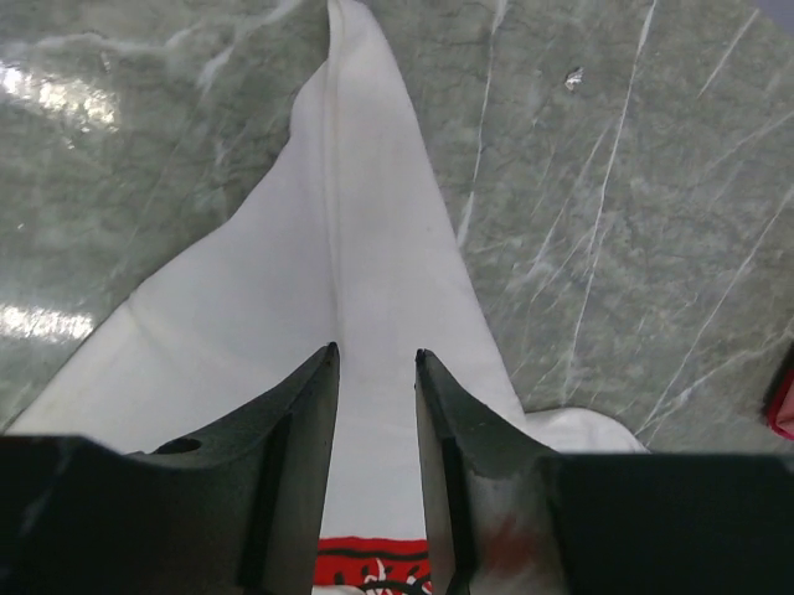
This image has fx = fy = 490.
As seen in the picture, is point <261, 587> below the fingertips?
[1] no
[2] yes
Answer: 2
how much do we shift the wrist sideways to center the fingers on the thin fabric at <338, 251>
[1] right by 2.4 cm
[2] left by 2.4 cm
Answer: 2
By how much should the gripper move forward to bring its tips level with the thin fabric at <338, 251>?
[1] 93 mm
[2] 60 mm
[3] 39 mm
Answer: 1
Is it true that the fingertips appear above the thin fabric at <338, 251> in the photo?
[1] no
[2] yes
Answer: 1
